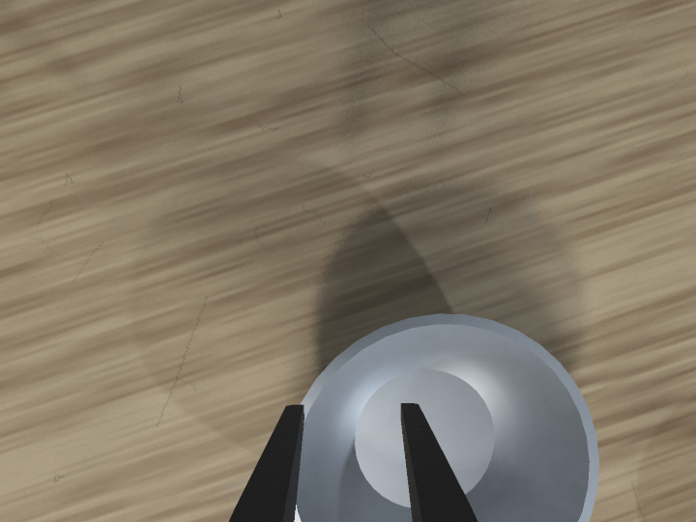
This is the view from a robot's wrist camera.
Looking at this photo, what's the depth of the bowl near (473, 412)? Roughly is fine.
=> 0.18 m
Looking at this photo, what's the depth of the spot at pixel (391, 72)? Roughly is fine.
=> 0.18 m
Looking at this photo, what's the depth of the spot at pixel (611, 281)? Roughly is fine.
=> 0.19 m
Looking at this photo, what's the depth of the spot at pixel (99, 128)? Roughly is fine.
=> 0.18 m
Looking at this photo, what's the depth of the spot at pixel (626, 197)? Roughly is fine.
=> 0.19 m
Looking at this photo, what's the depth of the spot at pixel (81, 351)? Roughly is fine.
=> 0.18 m
